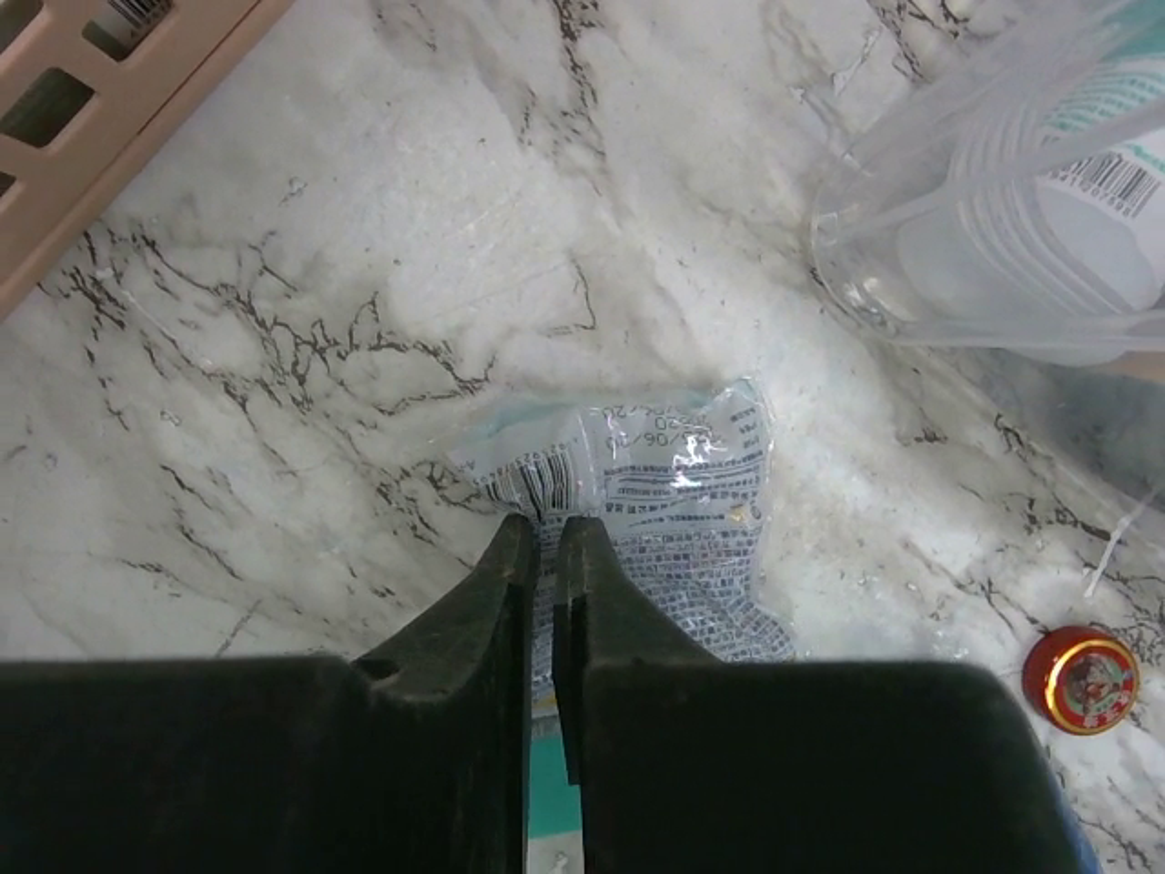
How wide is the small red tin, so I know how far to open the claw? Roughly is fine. Close to 26 millimeters.
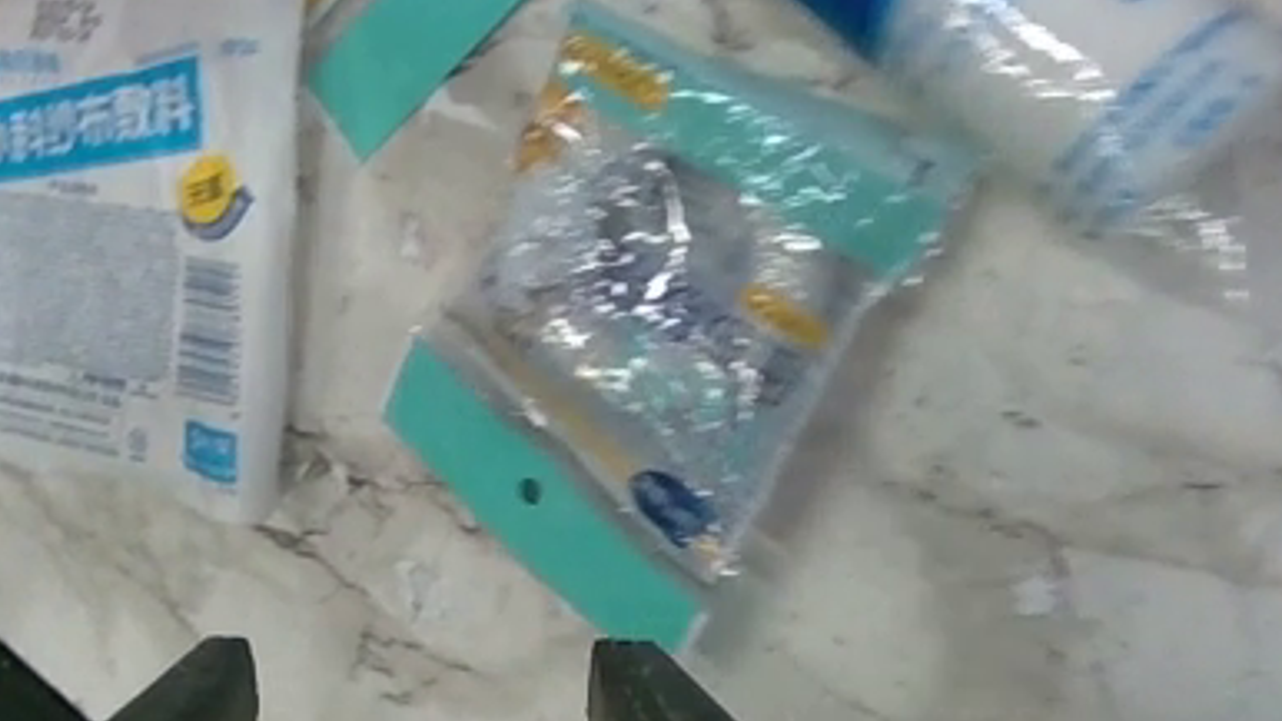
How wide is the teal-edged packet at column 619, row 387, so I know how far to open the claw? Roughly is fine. Close to 60 millimeters.
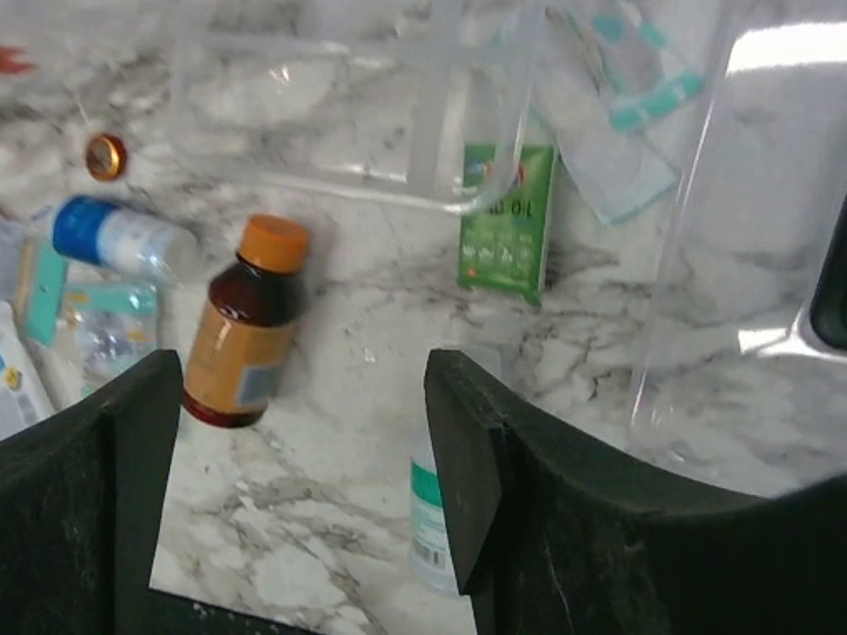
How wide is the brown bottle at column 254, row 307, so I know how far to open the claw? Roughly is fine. Close to 42 millimeters.
